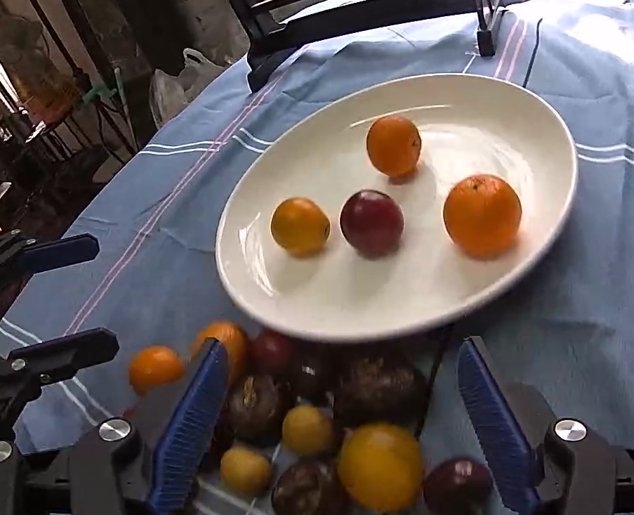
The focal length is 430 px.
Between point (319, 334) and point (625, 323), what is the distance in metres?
0.16

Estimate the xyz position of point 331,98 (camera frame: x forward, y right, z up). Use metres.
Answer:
(0.479, 0.015, 0.184)

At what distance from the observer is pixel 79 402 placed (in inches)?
12.19

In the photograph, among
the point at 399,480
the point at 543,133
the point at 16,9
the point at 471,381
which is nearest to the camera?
the point at 471,381

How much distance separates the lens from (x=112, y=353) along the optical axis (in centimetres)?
18.5

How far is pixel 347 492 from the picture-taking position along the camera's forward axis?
0.577 feet

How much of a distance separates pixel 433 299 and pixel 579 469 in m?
0.17

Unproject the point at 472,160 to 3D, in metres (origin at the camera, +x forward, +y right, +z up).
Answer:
(0.294, 0.113, 0.070)

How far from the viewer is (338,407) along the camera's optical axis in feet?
0.65

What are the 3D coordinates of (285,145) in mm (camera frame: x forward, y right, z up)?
(374, -29, 99)

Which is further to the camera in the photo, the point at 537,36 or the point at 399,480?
the point at 537,36

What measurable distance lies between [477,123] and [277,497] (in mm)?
290

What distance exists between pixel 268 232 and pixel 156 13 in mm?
1579

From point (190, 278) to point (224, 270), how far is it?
0.08 meters

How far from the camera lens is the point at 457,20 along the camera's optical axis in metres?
0.50

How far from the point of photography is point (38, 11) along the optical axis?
1640 mm

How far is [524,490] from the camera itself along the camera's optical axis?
67 millimetres

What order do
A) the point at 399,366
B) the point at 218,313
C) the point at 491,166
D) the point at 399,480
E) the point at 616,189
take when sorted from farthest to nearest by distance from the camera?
the point at 218,313
the point at 491,166
the point at 616,189
the point at 399,366
the point at 399,480

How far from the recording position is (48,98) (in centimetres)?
238.1

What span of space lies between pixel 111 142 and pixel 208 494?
2558 mm

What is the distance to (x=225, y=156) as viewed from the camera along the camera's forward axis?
450 mm

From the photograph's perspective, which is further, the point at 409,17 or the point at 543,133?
the point at 409,17

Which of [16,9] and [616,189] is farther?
[16,9]
